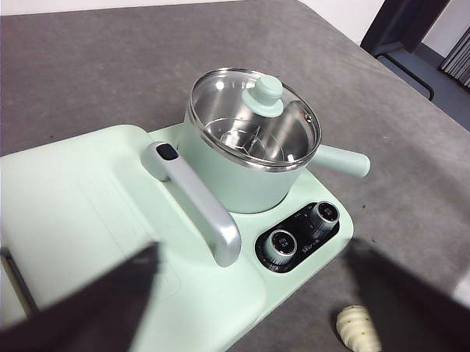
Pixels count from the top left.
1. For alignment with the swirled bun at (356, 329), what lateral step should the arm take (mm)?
112 right
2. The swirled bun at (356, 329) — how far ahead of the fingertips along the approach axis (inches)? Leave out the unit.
8.0
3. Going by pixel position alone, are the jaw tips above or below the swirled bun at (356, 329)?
Above.
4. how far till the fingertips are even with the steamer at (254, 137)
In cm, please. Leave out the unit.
30.4
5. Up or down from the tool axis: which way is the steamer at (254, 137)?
down
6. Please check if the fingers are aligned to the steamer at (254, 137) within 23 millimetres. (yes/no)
No.
